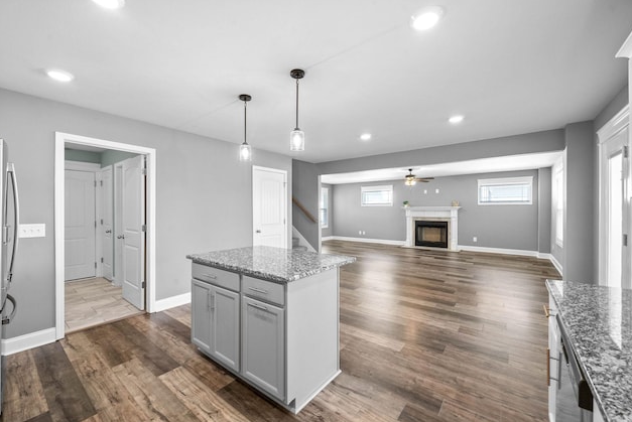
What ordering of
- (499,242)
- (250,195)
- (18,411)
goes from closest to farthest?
1. (18,411)
2. (250,195)
3. (499,242)

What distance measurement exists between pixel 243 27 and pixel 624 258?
389 cm

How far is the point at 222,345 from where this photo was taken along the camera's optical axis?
7.22 ft

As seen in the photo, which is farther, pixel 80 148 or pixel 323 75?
pixel 80 148

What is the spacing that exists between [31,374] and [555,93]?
5.25 meters

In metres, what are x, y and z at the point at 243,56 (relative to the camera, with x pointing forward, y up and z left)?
(2.02, 1.13, 0.53)

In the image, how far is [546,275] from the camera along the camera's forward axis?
548 cm

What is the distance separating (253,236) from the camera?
4812 mm

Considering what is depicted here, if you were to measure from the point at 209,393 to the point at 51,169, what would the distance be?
2667mm

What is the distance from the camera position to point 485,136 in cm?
428

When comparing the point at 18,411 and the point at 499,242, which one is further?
the point at 499,242

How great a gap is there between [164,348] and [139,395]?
662mm

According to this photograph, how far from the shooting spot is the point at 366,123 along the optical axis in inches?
143

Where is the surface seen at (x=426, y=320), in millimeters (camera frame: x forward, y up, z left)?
(3292, -1303, -1314)

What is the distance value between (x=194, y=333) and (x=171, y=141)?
2.55 m

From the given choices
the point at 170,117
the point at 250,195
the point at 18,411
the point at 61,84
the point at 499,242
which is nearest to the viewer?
the point at 18,411

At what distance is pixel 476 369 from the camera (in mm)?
2312

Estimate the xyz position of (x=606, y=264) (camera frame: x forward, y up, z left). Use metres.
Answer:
(3.13, -0.60, -3.25)

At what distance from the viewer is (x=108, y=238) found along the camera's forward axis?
4.95m

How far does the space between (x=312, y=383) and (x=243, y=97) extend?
255 centimetres

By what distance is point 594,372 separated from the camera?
788 millimetres

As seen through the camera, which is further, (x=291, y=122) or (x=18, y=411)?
(x=291, y=122)

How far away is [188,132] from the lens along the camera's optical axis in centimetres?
390
